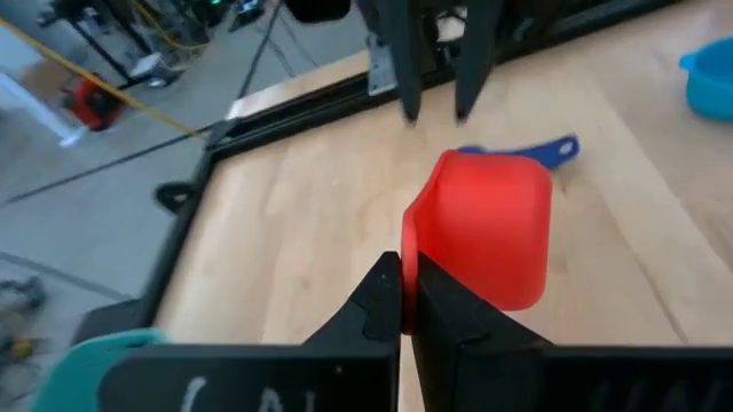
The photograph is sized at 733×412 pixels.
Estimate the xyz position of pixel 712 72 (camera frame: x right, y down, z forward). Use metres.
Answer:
(0.294, -0.117, 0.315)

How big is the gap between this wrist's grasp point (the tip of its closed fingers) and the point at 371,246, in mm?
269

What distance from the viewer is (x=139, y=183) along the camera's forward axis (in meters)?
2.661

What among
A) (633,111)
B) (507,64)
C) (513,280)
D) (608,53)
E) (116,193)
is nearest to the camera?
(513,280)

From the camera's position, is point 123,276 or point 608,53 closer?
point 608,53

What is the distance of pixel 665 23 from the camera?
40.1 cm

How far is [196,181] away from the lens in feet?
1.841

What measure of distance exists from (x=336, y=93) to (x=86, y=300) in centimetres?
223.5

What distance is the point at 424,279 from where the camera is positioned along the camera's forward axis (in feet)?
0.283

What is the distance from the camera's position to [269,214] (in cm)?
47.4

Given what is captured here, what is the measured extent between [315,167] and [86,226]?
284.5 cm

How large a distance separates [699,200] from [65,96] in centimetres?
455.3

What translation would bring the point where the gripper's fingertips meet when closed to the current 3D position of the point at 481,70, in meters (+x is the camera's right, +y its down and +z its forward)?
(0.034, -0.074, 0.035)

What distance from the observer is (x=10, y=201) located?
3.485 meters

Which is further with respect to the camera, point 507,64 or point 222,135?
point 222,135

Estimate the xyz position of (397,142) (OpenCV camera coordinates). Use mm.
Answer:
(35, -83, 459)

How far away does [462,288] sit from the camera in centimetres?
8.0

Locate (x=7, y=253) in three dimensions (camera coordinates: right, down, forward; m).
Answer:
(-2.749, 0.335, 2.791)

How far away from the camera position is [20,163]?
13.612ft

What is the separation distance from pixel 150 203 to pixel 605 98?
2641 mm

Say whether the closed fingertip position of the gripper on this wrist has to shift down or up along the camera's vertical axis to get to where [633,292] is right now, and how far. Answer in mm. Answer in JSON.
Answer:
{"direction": "down", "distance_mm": 39}

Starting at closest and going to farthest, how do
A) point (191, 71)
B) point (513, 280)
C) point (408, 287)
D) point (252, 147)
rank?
1. point (408, 287)
2. point (513, 280)
3. point (252, 147)
4. point (191, 71)

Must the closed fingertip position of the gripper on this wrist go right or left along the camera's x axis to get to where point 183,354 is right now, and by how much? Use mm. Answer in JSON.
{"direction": "left", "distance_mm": 28}

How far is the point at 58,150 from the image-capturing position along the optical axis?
12.650 feet

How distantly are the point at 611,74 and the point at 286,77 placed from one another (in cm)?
263.2

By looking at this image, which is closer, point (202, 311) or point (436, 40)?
point (202, 311)

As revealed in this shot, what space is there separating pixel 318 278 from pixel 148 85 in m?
4.516
